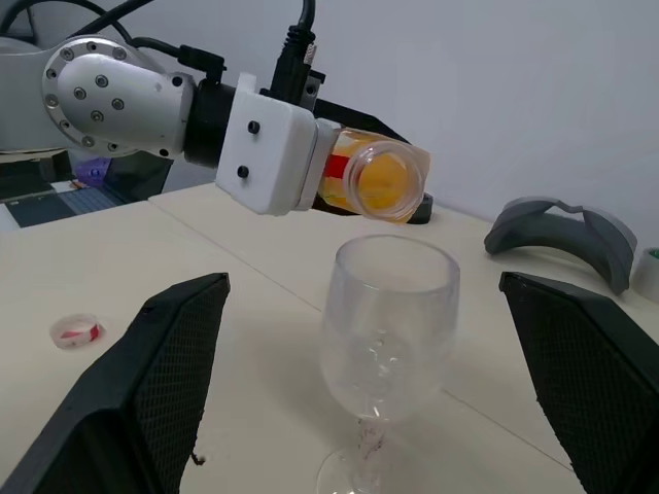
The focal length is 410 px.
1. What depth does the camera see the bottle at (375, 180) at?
I'd say 18.6 cm.
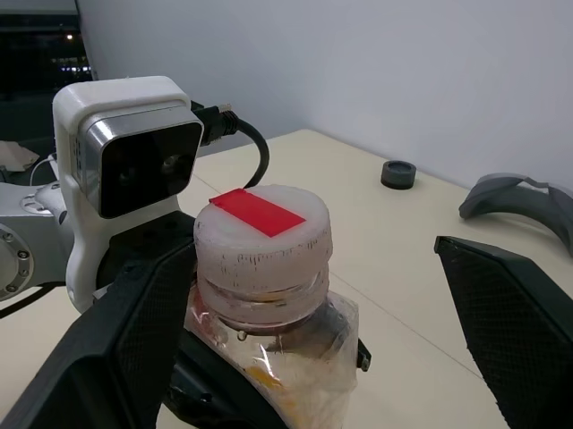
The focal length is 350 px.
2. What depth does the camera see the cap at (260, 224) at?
I'd say 10.1 cm.
